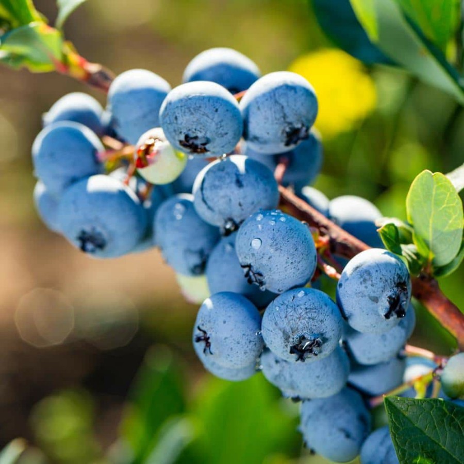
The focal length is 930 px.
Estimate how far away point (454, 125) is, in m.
0.234
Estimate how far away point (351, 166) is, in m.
0.238
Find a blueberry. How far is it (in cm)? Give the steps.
Position in the image: (102, 217)
Opposite edges: (63, 195), (141, 237)
Size in the image = sqrt((141 - 63)^2 + (237 - 195)^2) = 89 px
Actual size ≈ 1.6 cm
Depth = focal length * actual size / size in the image = 930 * 1.6 / 89 = 16.7 cm
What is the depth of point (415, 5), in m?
0.174
